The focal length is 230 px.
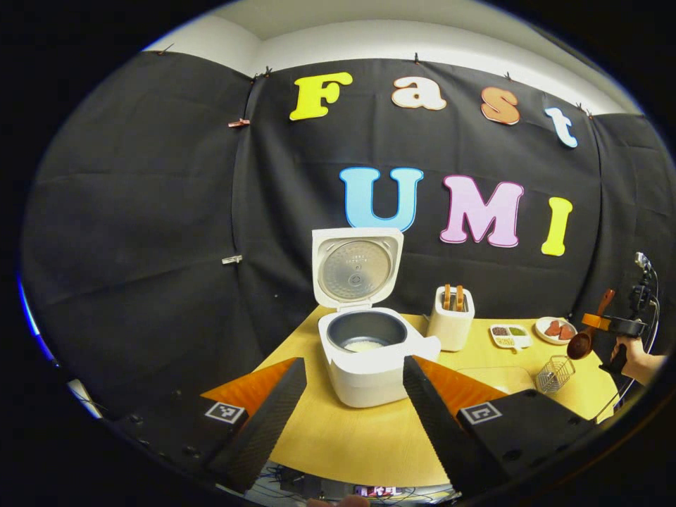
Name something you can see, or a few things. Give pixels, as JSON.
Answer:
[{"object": "table", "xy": [358, 443]}, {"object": "wooden spoon", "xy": [583, 341]}]

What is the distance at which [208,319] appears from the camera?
0.842 meters

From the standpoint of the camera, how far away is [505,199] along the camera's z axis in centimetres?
70.4

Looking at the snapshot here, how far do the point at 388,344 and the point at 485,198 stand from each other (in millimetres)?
723

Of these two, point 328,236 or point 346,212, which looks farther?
point 346,212

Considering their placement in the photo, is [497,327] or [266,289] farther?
[266,289]

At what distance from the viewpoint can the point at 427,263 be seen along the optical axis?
0.869 metres

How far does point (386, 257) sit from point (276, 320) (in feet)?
2.561

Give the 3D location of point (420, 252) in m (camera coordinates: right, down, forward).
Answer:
(0.331, -0.006, 0.867)

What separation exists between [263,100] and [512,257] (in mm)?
1452

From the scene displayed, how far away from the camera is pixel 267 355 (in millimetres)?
1110

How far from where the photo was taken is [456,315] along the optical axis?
1.877ft

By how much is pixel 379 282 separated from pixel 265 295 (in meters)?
0.662

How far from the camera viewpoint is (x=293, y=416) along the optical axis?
0.384 meters

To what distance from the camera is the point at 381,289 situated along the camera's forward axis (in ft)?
2.141

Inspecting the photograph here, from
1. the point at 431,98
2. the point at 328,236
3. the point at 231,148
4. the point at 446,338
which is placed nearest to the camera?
the point at 328,236

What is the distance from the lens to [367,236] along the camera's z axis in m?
0.548

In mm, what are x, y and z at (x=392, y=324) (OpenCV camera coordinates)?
(149, 222, 581)
